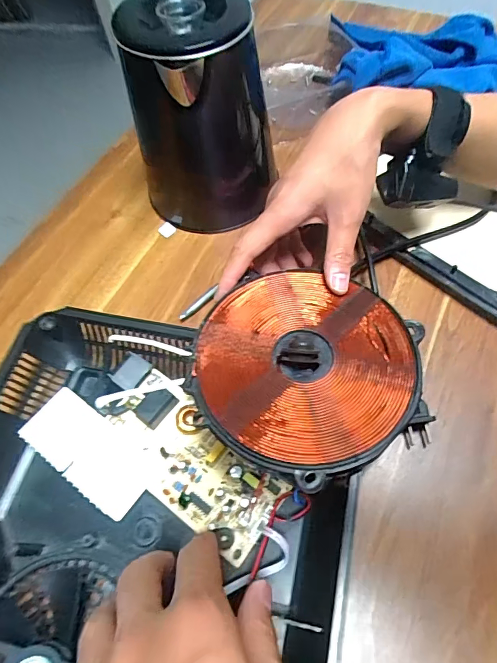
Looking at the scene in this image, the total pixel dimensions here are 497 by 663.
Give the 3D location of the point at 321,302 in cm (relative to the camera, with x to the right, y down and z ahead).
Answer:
(5.7, -2.3, 32.1)

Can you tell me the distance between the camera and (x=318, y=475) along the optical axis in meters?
0.25

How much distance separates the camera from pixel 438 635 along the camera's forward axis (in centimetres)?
26.7

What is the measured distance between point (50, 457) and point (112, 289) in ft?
0.57

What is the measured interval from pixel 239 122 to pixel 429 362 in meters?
0.29

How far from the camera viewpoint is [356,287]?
32.0 cm

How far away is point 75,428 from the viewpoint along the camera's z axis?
1.050 feet

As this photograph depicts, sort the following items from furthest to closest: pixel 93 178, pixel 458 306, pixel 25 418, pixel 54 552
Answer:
pixel 93 178 → pixel 458 306 → pixel 25 418 → pixel 54 552

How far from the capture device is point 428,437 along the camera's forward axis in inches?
12.73

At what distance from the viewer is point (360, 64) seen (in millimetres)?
474

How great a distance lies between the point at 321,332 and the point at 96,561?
0.723 ft

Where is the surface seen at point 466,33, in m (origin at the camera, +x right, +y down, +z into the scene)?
(0.270, -0.370, 0.501)

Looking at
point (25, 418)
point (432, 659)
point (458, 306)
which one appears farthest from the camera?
point (458, 306)

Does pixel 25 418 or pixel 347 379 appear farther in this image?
pixel 25 418

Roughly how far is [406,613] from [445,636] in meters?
0.03

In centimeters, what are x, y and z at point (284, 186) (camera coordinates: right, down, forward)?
(2.7, -10.9, 31.2)

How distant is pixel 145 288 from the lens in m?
0.42

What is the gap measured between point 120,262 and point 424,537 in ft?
1.20

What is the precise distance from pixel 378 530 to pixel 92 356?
10.50 inches

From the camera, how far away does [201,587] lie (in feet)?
0.58

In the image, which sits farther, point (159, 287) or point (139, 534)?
point (159, 287)

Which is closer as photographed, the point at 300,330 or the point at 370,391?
the point at 370,391

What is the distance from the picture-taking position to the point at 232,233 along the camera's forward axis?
43.8cm
